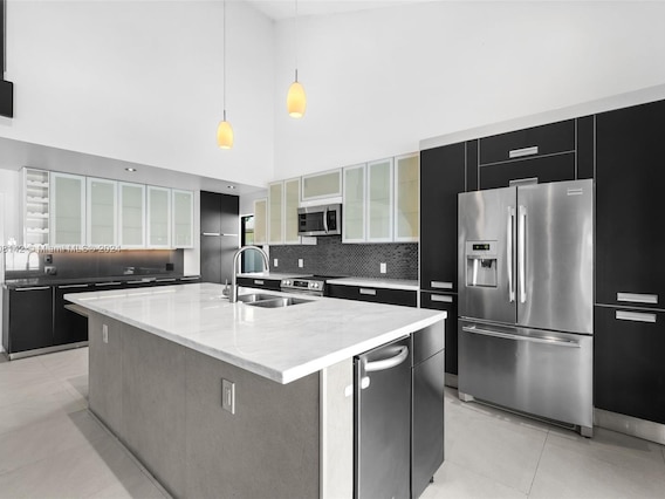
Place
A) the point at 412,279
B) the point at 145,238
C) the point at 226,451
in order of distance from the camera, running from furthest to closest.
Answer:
the point at 145,238
the point at 412,279
the point at 226,451

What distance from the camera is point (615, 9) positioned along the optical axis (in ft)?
9.00

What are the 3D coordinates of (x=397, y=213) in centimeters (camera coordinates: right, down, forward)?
(75, -41, 388)

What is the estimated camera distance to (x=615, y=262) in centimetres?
225

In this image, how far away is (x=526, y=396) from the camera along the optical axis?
249 cm

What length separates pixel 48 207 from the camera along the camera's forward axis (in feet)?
15.0

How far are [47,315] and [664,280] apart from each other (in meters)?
6.18

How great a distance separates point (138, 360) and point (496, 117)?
3727mm

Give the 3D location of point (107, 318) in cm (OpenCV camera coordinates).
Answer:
(-157, 48, 245)

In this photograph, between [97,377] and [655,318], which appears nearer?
[655,318]

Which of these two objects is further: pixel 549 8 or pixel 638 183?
pixel 549 8

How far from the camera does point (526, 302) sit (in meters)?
2.50

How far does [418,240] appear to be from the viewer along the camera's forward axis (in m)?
3.52

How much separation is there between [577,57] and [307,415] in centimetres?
368

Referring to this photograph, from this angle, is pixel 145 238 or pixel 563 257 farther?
pixel 145 238

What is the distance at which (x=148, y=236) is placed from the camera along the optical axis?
5543 mm

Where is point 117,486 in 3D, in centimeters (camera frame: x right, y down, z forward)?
(-116, 128, 189)

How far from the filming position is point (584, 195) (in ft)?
7.50

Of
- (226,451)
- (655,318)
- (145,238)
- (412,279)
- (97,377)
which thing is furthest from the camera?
(145,238)

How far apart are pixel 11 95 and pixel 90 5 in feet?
4.52

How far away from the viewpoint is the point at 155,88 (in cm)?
443

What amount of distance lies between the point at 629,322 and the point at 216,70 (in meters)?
5.60

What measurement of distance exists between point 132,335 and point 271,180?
3953 millimetres
